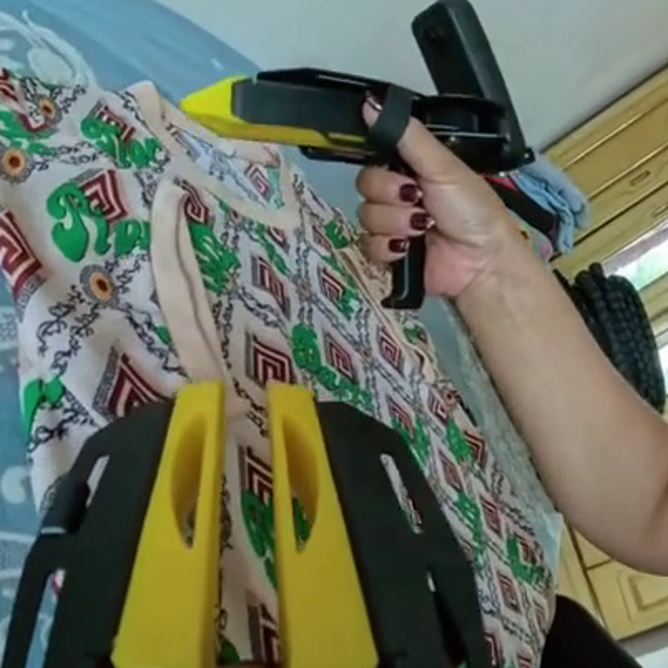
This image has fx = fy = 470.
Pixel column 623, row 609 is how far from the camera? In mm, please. 1894
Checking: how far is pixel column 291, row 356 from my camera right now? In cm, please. 41.3
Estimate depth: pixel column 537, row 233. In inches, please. 68.8
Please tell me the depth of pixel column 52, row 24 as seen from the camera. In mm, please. 408
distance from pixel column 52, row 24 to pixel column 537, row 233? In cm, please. 172.6
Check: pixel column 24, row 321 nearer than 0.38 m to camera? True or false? true
